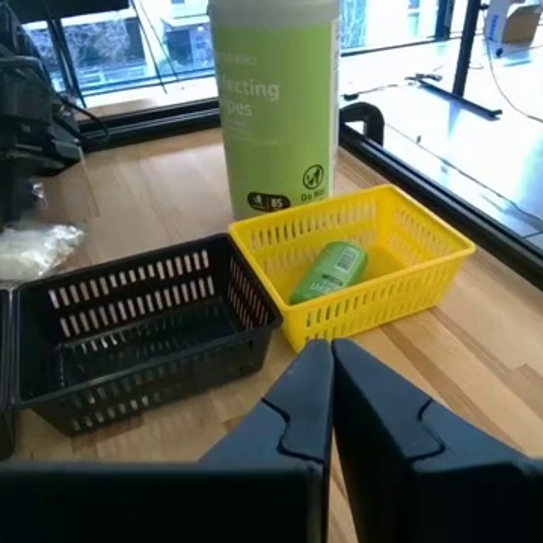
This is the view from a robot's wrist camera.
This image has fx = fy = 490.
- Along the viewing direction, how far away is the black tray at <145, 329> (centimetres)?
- 36.8 cm.
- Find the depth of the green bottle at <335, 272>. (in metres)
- 0.377 m.
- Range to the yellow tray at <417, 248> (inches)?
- 15.8 in.
